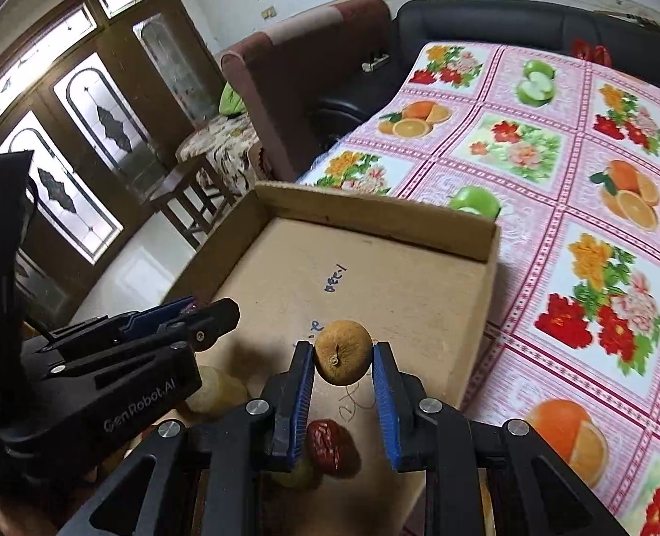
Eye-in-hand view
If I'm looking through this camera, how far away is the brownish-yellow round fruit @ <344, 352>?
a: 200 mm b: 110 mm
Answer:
b
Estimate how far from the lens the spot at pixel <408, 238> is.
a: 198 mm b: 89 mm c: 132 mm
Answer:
a
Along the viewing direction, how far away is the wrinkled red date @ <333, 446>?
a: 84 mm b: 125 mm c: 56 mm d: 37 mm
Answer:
b
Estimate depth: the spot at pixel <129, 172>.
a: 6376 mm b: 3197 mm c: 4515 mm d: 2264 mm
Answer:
d
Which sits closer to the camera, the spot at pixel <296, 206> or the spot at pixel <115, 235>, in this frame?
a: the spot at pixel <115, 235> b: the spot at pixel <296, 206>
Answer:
b
